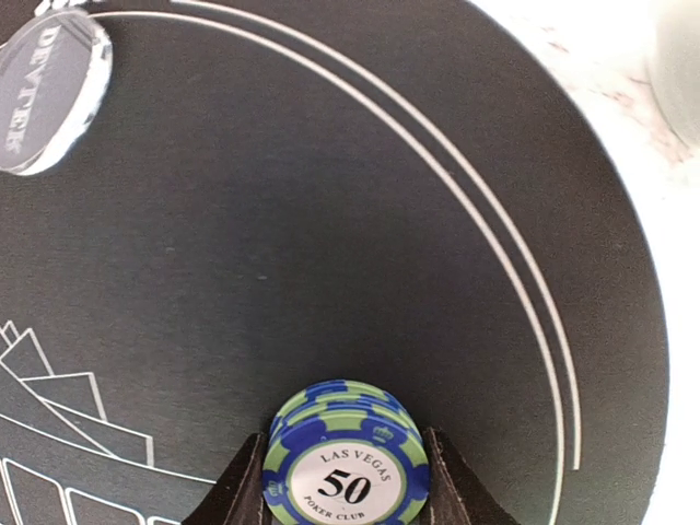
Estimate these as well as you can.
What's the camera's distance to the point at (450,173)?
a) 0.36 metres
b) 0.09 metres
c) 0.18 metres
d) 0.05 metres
b
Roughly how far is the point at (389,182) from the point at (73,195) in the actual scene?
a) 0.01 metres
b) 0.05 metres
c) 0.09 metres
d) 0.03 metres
c
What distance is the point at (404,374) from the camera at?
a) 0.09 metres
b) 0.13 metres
a
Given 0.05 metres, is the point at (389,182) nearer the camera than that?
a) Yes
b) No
b
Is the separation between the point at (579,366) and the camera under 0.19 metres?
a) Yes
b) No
a
